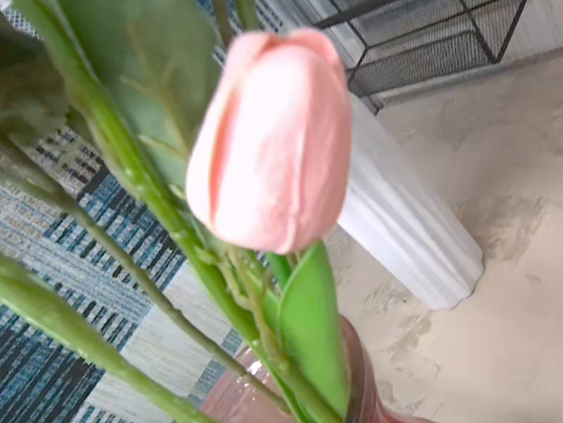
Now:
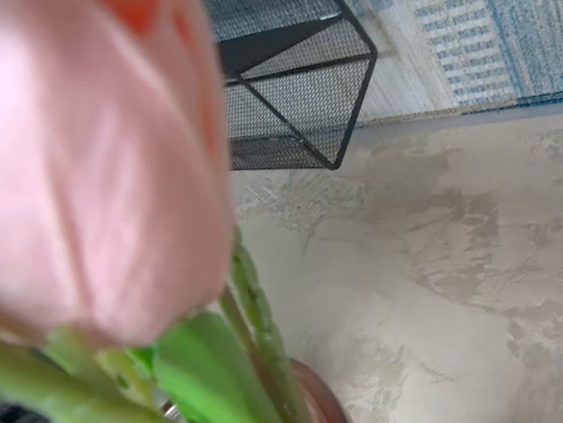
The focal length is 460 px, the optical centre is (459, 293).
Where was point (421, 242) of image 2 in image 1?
[558, 127]
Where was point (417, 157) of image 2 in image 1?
[554, 74]
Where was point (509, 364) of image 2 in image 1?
out of view
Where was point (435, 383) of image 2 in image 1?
out of view
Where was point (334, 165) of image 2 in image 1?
[496, 60]
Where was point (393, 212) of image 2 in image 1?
[533, 113]
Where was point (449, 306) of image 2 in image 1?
out of view
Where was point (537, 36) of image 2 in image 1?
out of view
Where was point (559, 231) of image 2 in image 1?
out of view
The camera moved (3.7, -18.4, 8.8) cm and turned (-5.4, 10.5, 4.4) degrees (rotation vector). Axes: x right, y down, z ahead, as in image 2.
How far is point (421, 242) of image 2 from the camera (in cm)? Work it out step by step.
Match in image 1: (558, 127)
Lens distortion: small, but non-square pixels can throw off triangulation
Depth ≈ 42.3 cm
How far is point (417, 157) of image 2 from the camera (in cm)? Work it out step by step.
Match in image 1: (554, 74)
Lens distortion: small, but non-square pixels can throw off triangulation
Depth ≈ 47.4 cm
